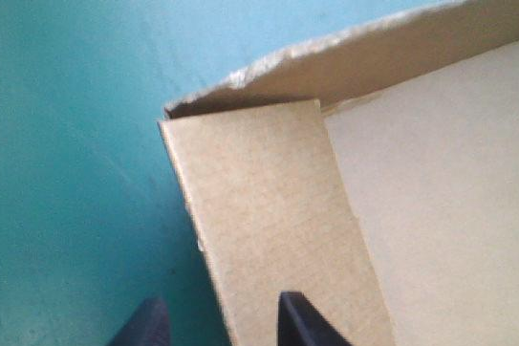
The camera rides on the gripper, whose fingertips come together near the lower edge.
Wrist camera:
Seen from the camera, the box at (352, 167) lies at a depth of 28 cm.
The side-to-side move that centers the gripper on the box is 8 cm right.
